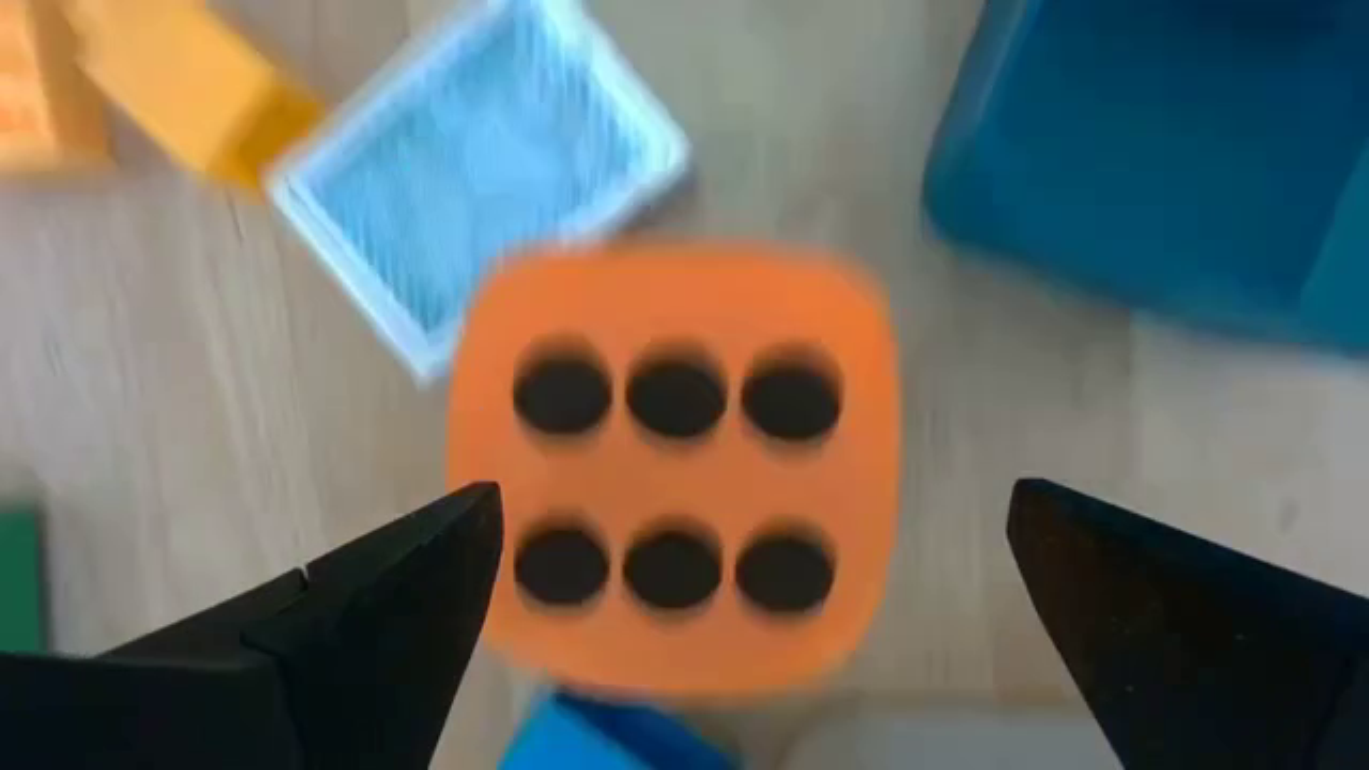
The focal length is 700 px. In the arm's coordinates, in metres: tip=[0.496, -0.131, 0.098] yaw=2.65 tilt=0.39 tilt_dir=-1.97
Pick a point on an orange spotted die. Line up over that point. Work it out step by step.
Orange spotted die: pixel (677, 420)
Where the gripper would land: (752, 501)
Error right in the picture ≈ -0.013 m
Error up in the picture ≈ 0.014 m
Picture right, in the arm's axes = (cos(yaw), sin(yaw)) = (cos(2.65), sin(2.65)) = (-0.882, 0.472)
Picture up, in the arm's axes = (-sin(yaw), cos(yaw)) = (-0.472, -0.882)
Move = error right * picture right + error up * picture up = -0.013 * (-0.882, 0.472) + 0.014 * (-0.472, -0.882) = (0.005, -0.018) m
New position = tip + move = (0.496, -0.131) + (0.005, -0.018) = (0.501, -0.149) m
Distance to move = sqrt(0.005^2 + (-0.018)^2) = 0.019 m
Already lined up (within 0.02 m)? 0.019 < 0.02, so yes
